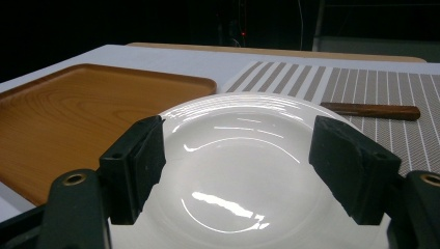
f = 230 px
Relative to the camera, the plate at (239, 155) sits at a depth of 21.8 cm.
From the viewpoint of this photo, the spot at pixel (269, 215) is 16.7 cm away.
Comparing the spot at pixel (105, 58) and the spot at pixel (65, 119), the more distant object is the spot at pixel (105, 58).
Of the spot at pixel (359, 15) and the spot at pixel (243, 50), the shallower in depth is the spot at pixel (243, 50).
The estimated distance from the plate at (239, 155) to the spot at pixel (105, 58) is 50.4 cm.
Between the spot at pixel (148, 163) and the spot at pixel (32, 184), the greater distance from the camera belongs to the spot at pixel (32, 184).
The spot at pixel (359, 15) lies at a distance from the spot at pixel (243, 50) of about 127.9 cm.
